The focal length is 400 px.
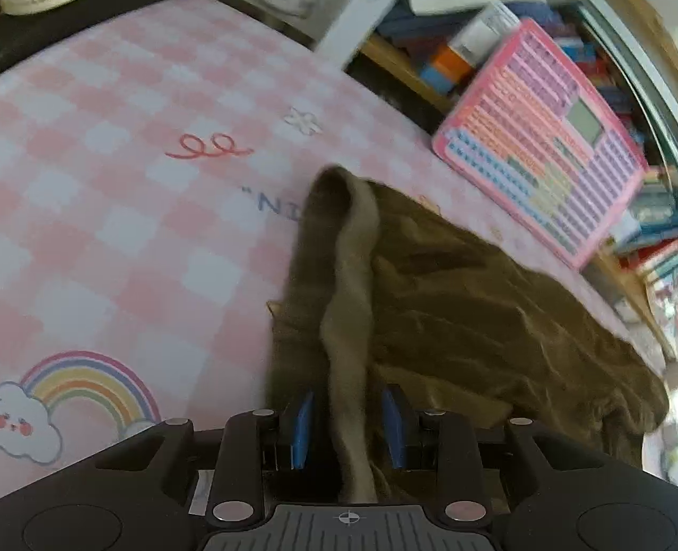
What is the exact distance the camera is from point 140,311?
0.549ft

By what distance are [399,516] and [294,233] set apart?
0.205 metres

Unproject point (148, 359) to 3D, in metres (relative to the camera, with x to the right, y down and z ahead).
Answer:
(-0.085, 0.036, 0.159)

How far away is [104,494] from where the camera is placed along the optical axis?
56 millimetres

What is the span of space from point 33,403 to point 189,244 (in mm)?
114

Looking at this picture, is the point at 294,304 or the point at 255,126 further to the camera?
the point at 255,126

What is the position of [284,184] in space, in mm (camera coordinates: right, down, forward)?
(-38, -62, 266)

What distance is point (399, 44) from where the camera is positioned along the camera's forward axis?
462mm

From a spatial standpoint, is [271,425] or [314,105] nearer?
[271,425]

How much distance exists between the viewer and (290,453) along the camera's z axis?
91 millimetres

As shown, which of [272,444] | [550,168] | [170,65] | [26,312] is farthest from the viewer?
[550,168]

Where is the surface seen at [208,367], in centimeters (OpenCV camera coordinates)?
(-6.0, 4.2, 17.3)

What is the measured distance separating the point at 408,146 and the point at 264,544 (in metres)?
0.409

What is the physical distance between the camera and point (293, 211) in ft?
0.844

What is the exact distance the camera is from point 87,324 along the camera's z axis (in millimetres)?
150

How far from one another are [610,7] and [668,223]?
393 millimetres

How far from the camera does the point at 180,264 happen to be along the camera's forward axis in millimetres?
192

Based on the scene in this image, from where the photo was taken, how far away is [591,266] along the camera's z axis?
57.2cm

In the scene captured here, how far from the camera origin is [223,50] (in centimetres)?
32.1

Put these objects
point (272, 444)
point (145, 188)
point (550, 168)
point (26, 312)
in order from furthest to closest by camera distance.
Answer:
point (550, 168) > point (145, 188) > point (26, 312) > point (272, 444)

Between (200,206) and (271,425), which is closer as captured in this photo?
(271,425)

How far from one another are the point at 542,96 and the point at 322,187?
33.4 cm

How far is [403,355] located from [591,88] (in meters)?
0.454
